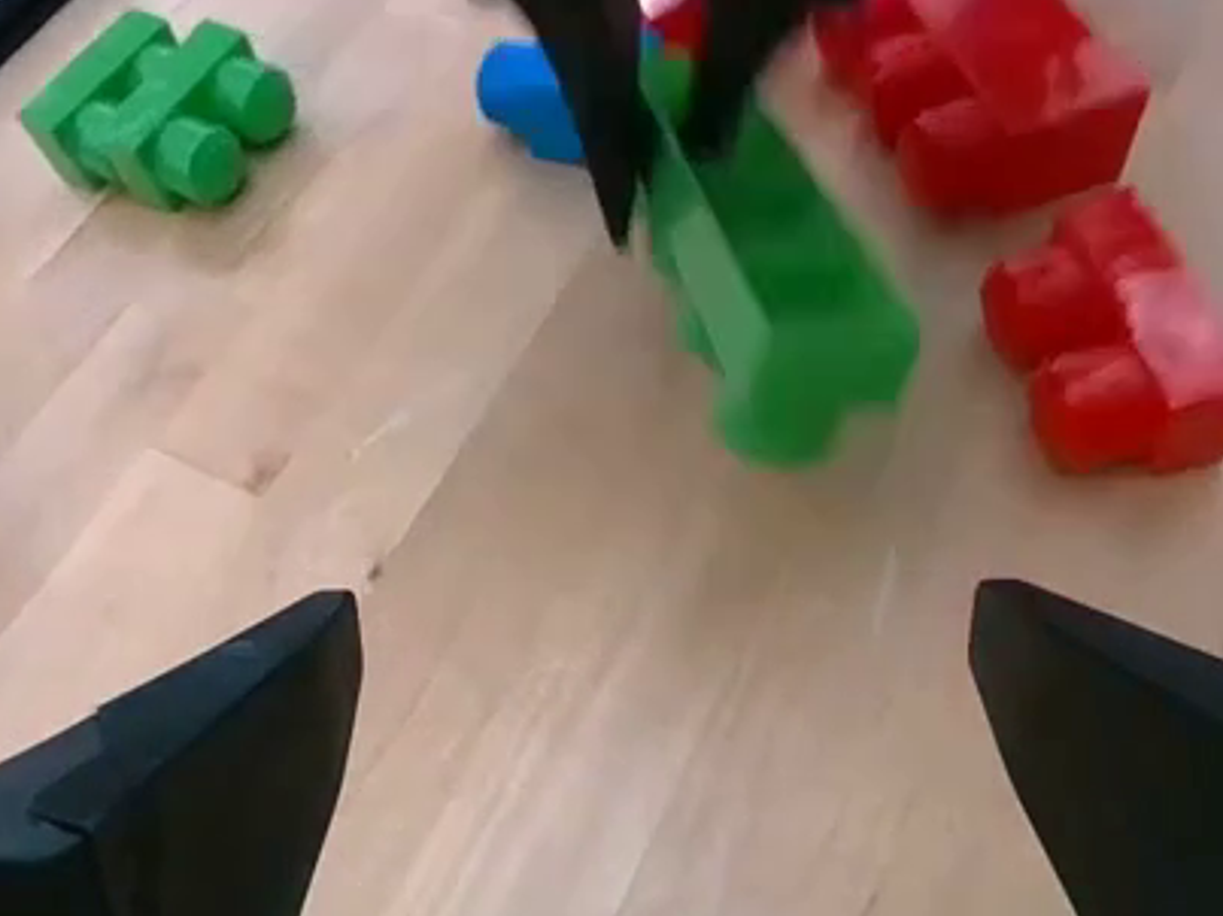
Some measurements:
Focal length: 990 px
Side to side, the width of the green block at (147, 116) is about 8 centimetres.
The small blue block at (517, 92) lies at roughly 31 centimetres from the camera.
